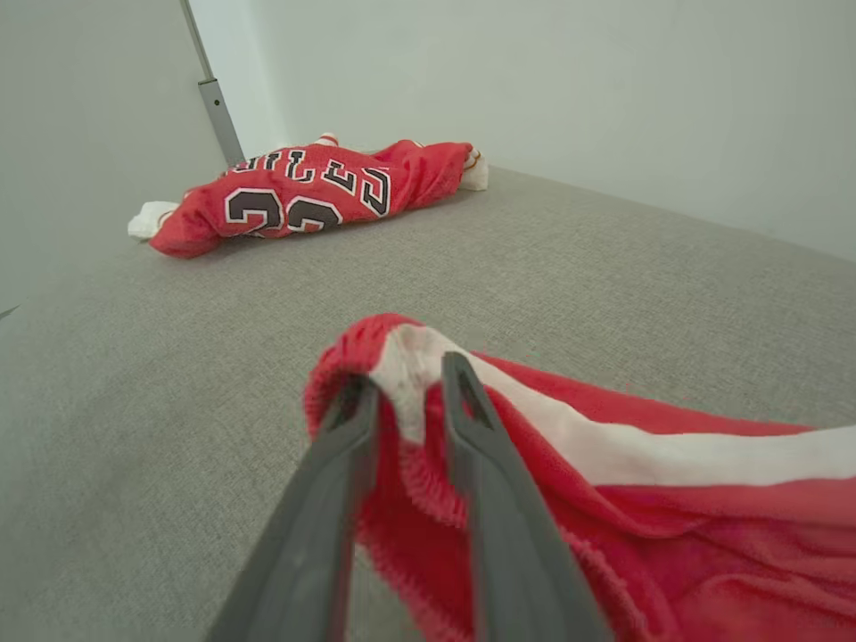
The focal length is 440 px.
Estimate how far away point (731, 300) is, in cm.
24.4
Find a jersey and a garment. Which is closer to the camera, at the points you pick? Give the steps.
Jersey: at (308, 188), depth ≈ 32.0 cm
Garment: at (757, 531), depth ≈ 14.0 cm
Compare the depths: 14.0 < 32.0
Closer to the camera: garment
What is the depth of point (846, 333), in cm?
22.0
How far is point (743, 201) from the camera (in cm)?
44.8
